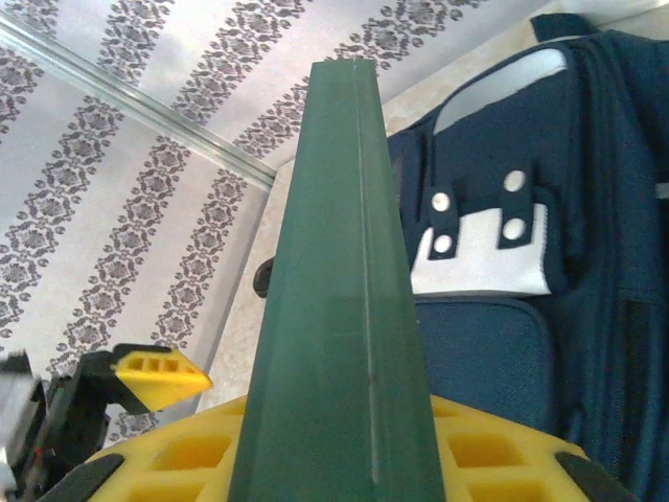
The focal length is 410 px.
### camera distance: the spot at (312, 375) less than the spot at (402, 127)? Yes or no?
yes

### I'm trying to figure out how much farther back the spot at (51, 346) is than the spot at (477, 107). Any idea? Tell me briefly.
Roughly 33.4 cm farther from the camera.

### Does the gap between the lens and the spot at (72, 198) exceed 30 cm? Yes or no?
yes

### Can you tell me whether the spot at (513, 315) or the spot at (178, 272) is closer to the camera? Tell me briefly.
Closer: the spot at (513, 315)

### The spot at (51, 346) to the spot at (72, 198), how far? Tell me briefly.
It's about 25.1 cm.

